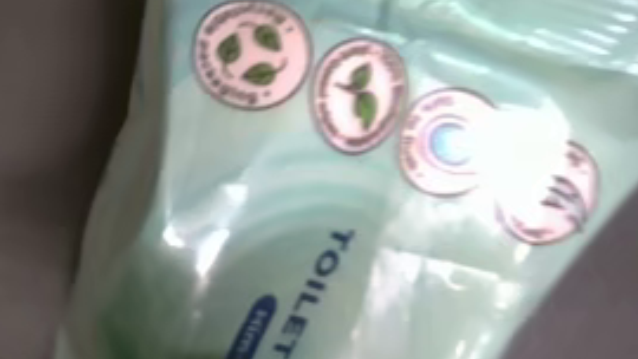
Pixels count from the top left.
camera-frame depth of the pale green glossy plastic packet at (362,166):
10.7 centimeters
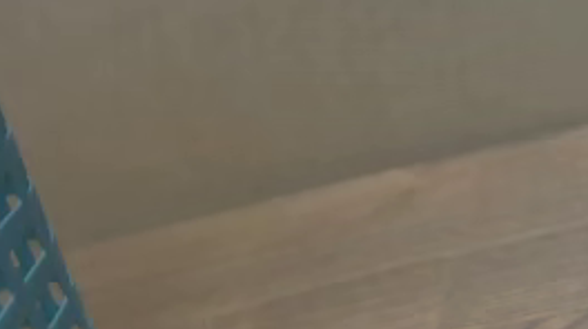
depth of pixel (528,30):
57.6 centimeters
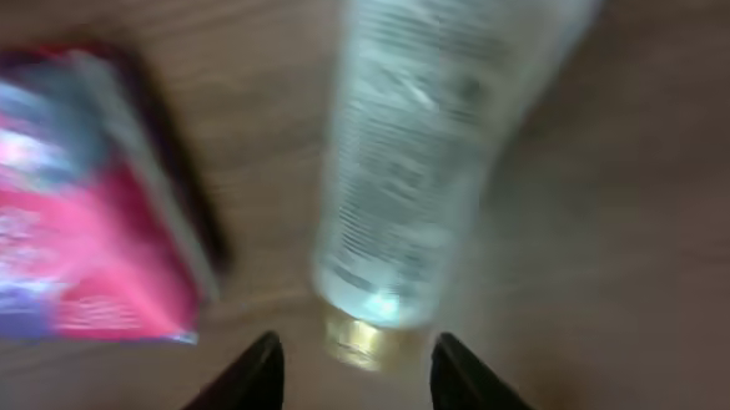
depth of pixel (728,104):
13.6 centimeters
